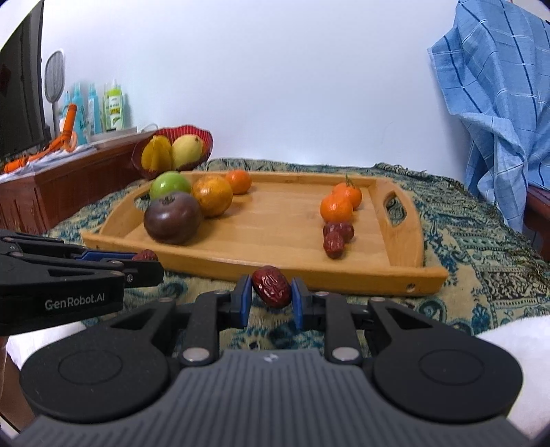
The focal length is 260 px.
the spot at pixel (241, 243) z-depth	25.8 centimeters.
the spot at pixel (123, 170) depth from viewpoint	60.2 centimeters.
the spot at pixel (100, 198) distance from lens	53.5 centimeters.
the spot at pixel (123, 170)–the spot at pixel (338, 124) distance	61.4 centimeters.
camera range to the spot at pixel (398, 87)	59.6 centimeters.
